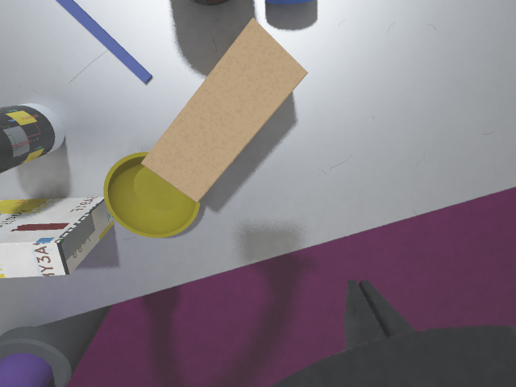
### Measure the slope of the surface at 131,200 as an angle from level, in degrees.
approx. 49°

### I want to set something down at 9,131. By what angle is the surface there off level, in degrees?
approx. 90°

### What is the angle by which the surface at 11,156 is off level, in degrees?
approx. 90°

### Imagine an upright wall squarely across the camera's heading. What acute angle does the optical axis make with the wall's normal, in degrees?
approx. 68°

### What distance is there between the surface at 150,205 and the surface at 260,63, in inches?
approx. 7.4 inches

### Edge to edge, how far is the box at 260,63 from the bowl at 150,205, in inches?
approx. 0.2 inches

